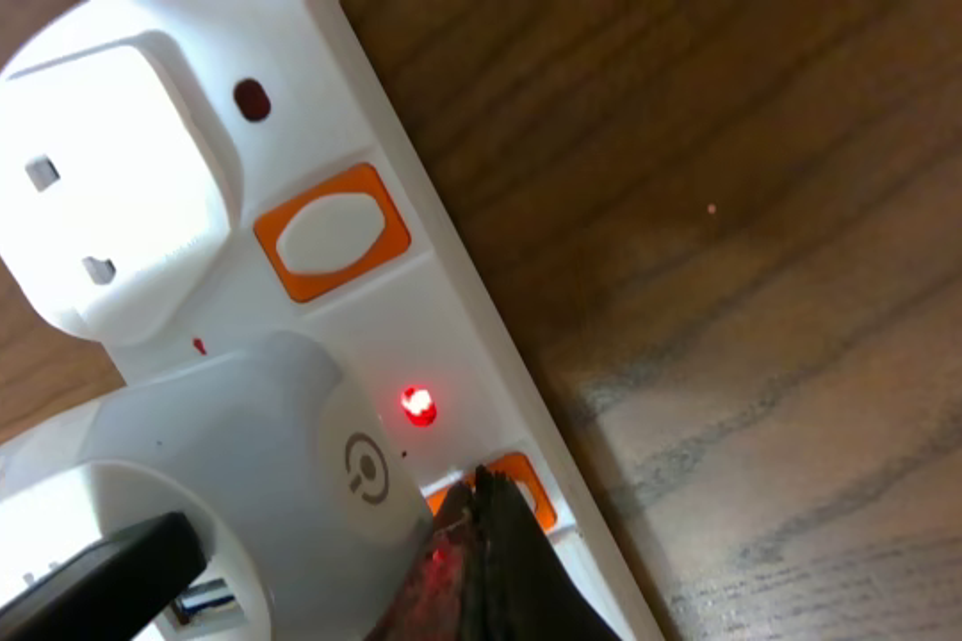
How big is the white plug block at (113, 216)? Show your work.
Physical size ≈ 4.3 cm
Edges: (27, 71), (172, 313)
Size in the image = √((172 − 27)² + (313 − 71)²) = 282 px
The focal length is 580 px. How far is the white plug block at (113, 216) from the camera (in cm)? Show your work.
Distance from the camera = focal length × physical size ÷ size in the image = 580 × 4.3 ÷ 282 = 8.8 cm
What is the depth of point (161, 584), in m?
0.062
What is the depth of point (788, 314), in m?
0.098
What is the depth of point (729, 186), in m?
0.095
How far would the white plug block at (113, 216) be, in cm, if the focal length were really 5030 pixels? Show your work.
Distance from the camera = focal length × physical size ÷ size in the image = 5030 × 4.3 ÷ 282 = 76.7 cm
